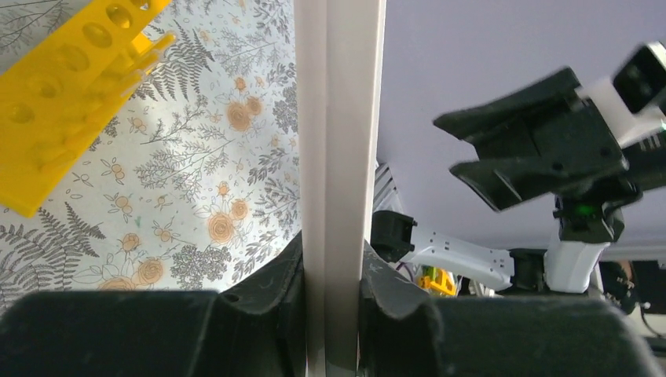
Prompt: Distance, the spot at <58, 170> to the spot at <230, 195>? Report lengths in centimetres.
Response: 20.2 cm

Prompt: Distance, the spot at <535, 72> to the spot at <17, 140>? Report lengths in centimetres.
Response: 76.3 cm

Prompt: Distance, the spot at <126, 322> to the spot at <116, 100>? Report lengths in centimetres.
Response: 40.1 cm

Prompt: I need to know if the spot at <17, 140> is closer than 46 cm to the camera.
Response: yep

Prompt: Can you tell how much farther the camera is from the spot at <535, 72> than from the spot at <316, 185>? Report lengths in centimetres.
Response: 56.6 cm

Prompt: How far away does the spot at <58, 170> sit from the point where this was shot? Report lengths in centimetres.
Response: 30.8 cm

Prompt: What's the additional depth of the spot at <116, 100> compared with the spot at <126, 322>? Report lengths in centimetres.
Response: 32.3 cm

